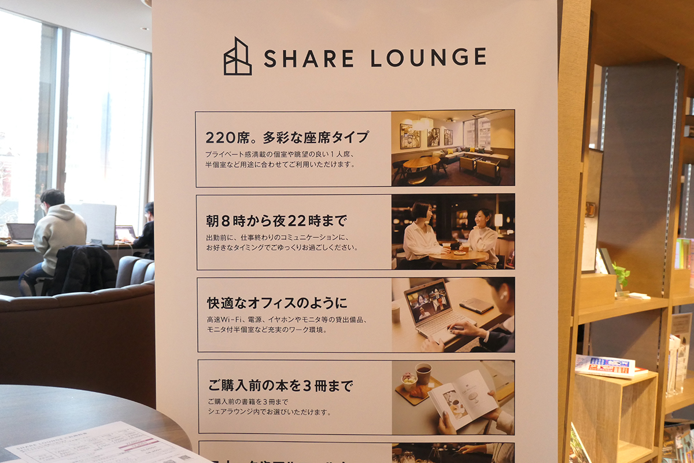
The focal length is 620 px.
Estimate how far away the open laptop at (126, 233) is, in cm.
779.9
